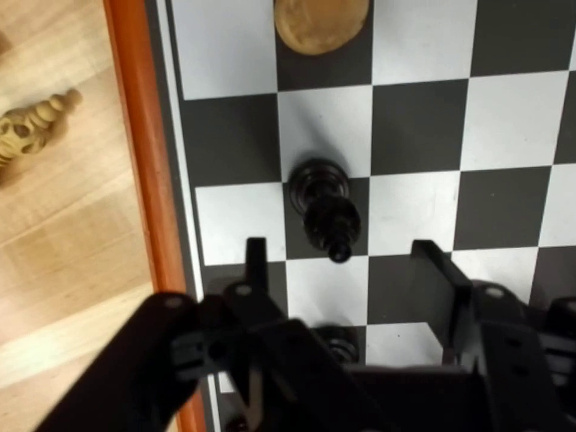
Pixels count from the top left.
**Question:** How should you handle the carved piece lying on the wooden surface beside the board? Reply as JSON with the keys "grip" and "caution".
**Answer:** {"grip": "close the fingers gently around its body", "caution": "avoid squeezing hard on the carved details or knocking the board"}

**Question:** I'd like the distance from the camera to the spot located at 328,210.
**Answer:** 14.8 cm.

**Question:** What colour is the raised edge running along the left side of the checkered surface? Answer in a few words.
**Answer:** Reddish-orange brown

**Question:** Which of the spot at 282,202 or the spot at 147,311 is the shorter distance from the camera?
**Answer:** The spot at 147,311.

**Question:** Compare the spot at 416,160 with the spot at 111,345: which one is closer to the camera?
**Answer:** The spot at 111,345.

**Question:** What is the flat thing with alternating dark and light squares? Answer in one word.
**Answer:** Chessboard

